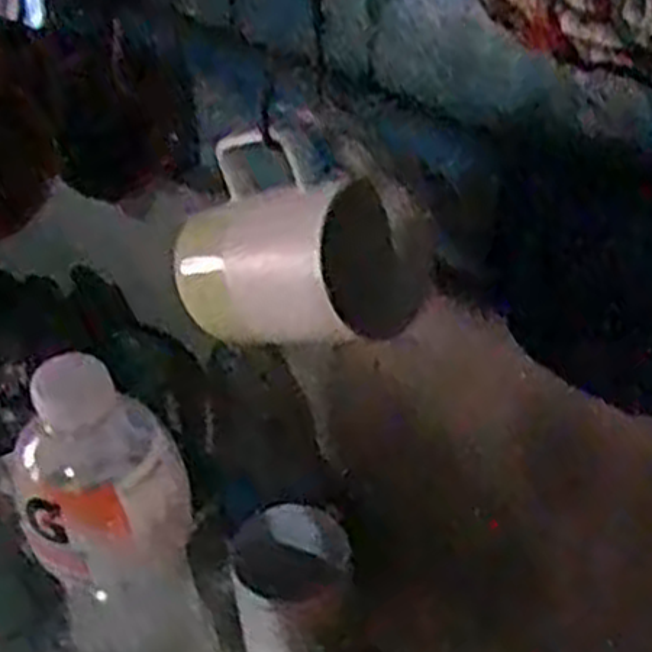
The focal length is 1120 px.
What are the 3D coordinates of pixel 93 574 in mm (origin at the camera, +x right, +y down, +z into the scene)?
(-133, 143, 643)

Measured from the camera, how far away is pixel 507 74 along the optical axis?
540 millimetres

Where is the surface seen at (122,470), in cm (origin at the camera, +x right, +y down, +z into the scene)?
(-11.2, 8.0, 62.4)

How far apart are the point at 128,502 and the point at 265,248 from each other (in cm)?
17.3

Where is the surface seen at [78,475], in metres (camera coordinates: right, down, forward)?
(-0.135, 0.082, 0.618)

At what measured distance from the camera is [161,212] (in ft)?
2.443

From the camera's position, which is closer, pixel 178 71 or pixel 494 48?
pixel 494 48

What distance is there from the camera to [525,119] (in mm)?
551

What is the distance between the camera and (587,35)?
15.57 inches

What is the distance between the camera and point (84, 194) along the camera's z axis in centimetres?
72.1

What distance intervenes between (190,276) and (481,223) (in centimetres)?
15.4

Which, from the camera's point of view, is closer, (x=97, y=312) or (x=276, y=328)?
(x=276, y=328)

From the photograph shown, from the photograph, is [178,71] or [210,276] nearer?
[210,276]

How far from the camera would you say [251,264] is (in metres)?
0.568

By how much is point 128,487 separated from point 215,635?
0.617 ft

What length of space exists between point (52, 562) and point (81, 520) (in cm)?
7.4

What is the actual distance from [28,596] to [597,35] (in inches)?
23.11

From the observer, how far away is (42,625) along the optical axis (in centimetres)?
79.1

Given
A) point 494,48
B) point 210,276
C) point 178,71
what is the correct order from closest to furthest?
point 494,48
point 210,276
point 178,71

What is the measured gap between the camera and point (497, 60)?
0.538 m

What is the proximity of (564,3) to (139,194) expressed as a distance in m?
0.387

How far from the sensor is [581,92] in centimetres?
52.0

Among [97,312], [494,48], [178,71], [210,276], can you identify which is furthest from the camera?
[97,312]
